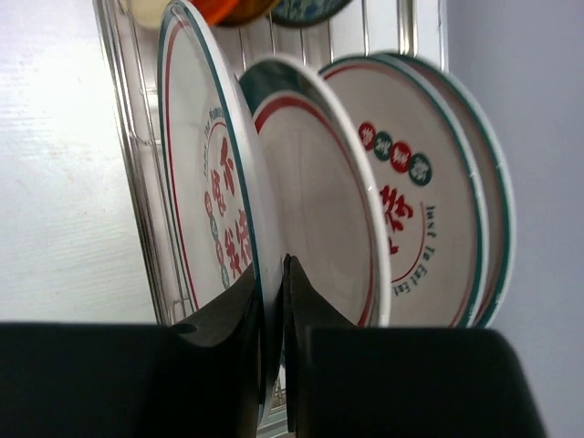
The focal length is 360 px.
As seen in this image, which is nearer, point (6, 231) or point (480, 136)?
point (480, 136)

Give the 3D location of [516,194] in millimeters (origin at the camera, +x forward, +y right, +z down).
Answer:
(398, 253, -33)

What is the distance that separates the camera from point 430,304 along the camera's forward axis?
194mm

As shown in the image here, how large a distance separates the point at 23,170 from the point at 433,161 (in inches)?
11.69

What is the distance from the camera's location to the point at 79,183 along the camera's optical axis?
0.953ft

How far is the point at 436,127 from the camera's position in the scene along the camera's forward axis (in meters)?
0.160

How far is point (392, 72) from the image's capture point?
177 millimetres

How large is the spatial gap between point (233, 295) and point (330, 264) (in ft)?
0.346

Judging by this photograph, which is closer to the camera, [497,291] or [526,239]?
[497,291]

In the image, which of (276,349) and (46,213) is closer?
(276,349)

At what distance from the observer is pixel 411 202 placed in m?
0.201

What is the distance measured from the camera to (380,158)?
0.218m

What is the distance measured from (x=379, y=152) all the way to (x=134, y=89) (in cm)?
20.9

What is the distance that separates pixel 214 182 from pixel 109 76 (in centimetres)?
16.5

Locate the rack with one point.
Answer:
(133, 182)

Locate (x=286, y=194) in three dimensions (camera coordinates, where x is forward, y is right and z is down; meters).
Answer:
(0.226, -0.003, -0.019)

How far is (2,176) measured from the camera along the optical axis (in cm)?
27.1

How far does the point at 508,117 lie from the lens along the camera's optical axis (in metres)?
0.388
